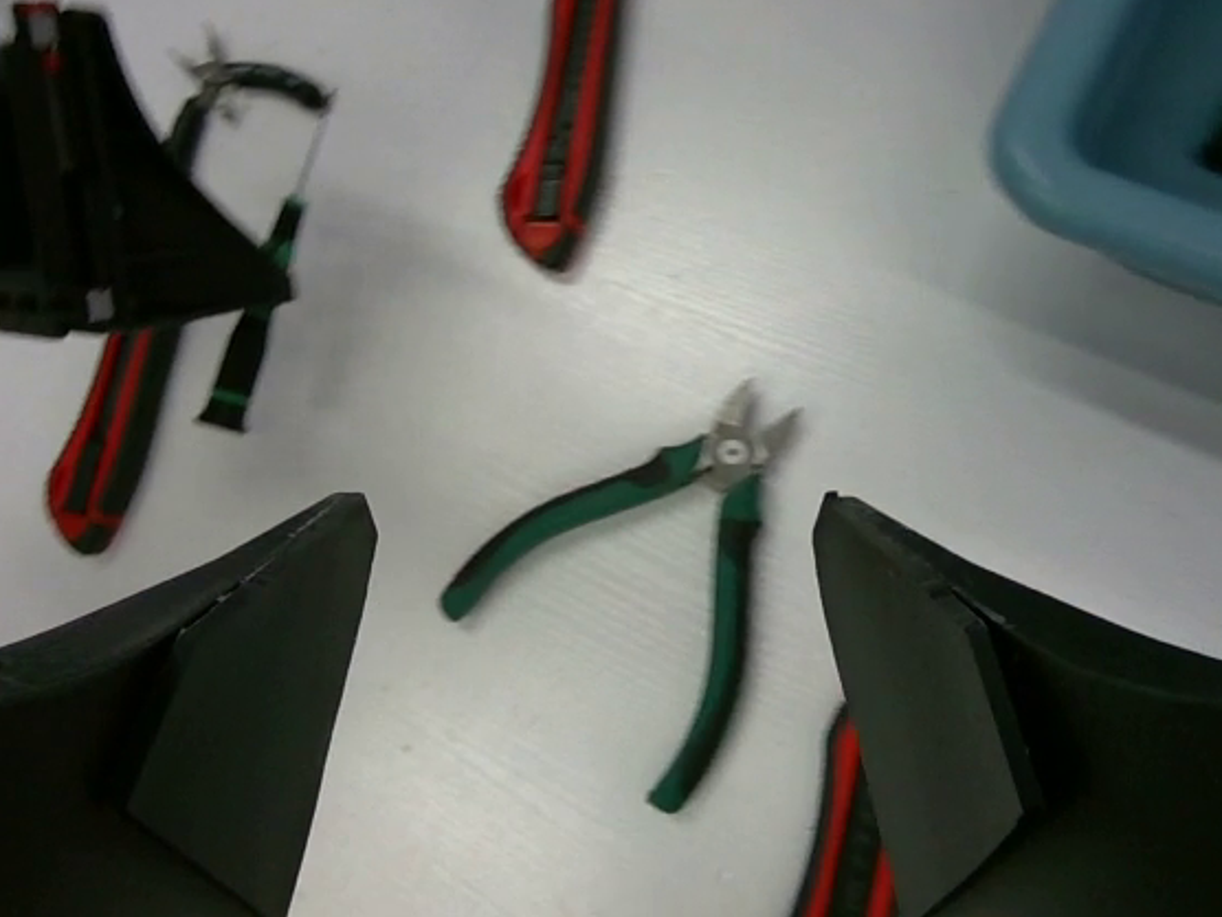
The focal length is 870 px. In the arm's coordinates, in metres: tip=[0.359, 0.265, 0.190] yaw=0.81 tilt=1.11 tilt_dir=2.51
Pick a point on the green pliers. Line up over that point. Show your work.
Green pliers: pixel (730, 612)
Where the gripper would land: (717, 558)
Gap right in the image ≈ 0.004 m
Gap up in the image ≈ -0.018 m
Image right, in the arm's axes = (cos(yaw), sin(yaw)) = (cos(0.81), sin(0.81)) = (0.689, 0.724)
Image up, in the arm's axes = (-sin(yaw), cos(yaw)) = (-0.724, 0.689)
Move = gap right × image right + gap up × image up = 0.004 × (0.689, 0.724) + (-0.018) × (-0.724, 0.689) = (0.016, -0.010) m
Goal = tip + move = (0.359, 0.265) + (0.016, -0.010) = (0.375, 0.255) m
Distance to move = √(0.016² + (-0.010)²) = 0.019 m
Already lined up (within 0.02 m)? 0.019 < 0.02, so yes
